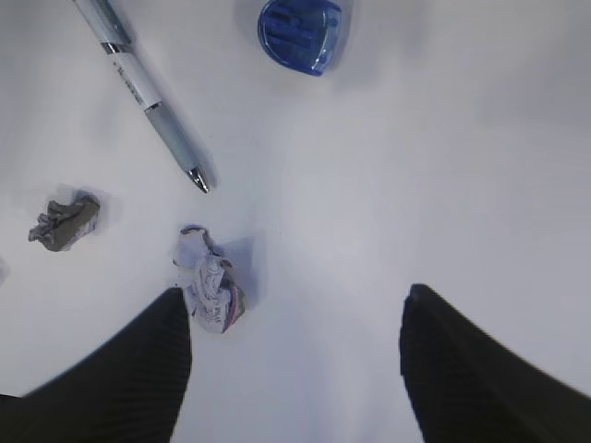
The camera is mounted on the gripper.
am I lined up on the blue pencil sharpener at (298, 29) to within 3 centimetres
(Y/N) N
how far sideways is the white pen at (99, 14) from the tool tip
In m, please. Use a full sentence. The sideways correction needed to align the end effector with the white pen at (99, 14) is 0.098 metres left.
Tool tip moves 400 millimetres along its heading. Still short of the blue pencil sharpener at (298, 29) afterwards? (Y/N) N
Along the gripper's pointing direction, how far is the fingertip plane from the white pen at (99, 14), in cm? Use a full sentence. The white pen at (99, 14) lies ahead of the gripper tips, along the gripper axis, by 16.1 centimetres.
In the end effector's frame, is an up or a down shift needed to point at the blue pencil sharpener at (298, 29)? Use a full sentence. In the tool frame, the vertical direction toward the blue pencil sharpener at (298, 29) is up.
